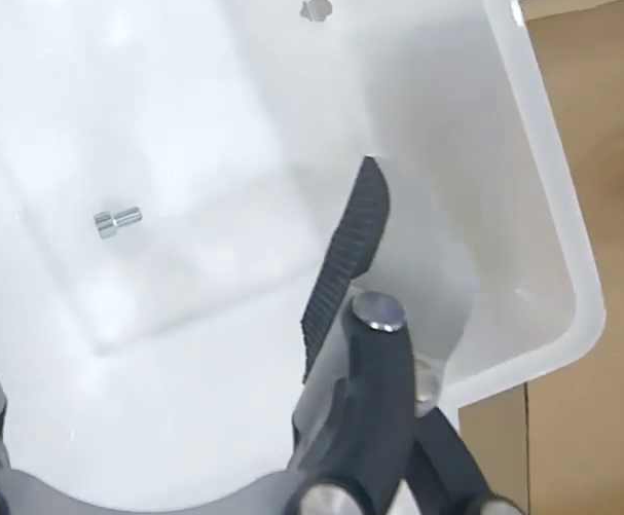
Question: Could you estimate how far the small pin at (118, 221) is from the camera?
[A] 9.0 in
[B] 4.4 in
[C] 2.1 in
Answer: A

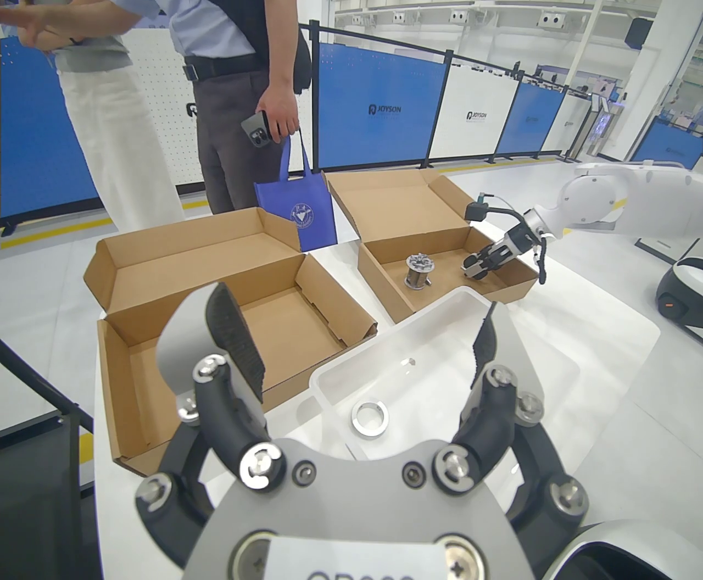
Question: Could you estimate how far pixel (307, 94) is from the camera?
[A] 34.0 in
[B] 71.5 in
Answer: B

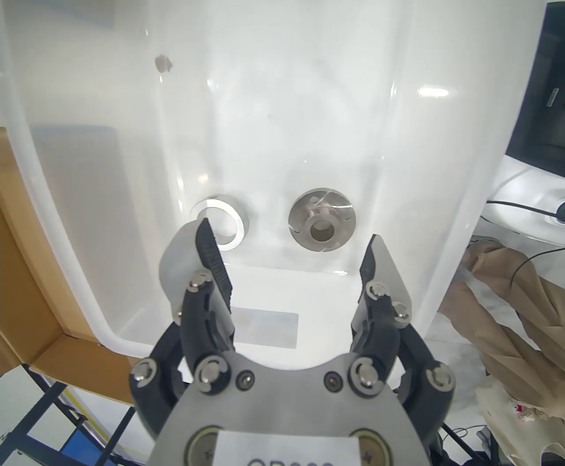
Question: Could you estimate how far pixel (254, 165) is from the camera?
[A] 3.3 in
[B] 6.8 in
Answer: B

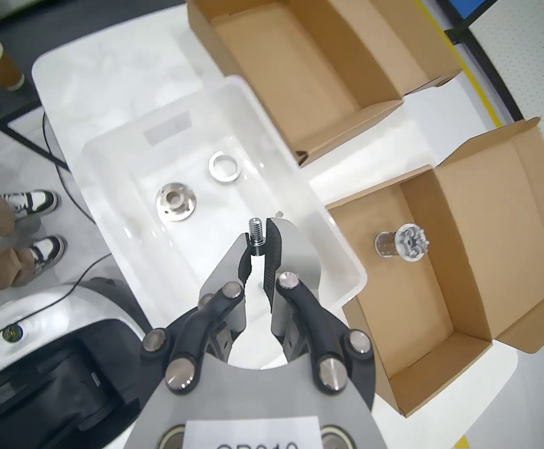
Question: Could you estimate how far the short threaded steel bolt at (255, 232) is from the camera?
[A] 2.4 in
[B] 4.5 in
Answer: B

